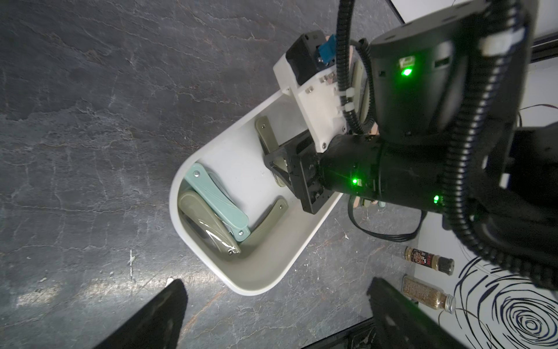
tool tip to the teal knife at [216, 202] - 14.7 centimetres
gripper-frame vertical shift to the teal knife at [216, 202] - down by 3.8 centimetres
